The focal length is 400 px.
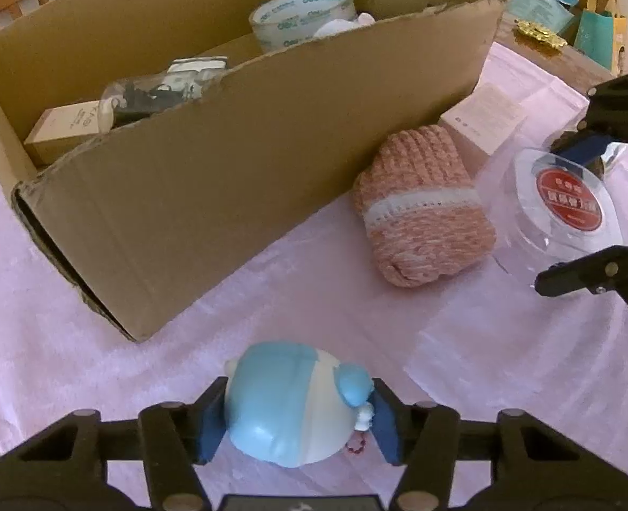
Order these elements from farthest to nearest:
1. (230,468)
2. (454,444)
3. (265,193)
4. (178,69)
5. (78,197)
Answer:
(178,69), (265,193), (230,468), (78,197), (454,444)

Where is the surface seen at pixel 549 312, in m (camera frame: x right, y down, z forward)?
(0.127, 0.028, 0.188)

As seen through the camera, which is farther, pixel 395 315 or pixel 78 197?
pixel 395 315

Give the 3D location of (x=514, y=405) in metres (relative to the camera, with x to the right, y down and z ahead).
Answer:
(0.094, 0.067, 0.160)

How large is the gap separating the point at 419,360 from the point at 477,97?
183mm

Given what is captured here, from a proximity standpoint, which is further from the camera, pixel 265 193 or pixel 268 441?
pixel 265 193

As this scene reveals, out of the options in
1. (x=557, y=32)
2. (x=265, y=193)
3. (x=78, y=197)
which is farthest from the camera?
(x=557, y=32)

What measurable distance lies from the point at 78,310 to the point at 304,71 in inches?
6.21

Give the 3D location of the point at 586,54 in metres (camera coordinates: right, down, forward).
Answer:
(0.638, -0.490, 0.694)

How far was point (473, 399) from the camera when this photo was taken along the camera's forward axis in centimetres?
16.2

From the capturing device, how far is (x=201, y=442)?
0.314 ft

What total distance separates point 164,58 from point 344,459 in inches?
12.89

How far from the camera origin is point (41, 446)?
65mm

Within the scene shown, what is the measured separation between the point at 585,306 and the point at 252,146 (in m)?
0.197

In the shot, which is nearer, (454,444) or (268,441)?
(454,444)

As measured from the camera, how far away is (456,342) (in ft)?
0.583

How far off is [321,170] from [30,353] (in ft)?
0.574

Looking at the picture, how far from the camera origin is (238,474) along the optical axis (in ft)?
0.465

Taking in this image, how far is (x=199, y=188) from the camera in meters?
0.135

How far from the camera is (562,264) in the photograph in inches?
6.57

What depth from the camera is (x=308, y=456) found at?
0.383ft

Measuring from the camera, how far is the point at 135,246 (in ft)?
0.427

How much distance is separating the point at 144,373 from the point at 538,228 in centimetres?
19.8
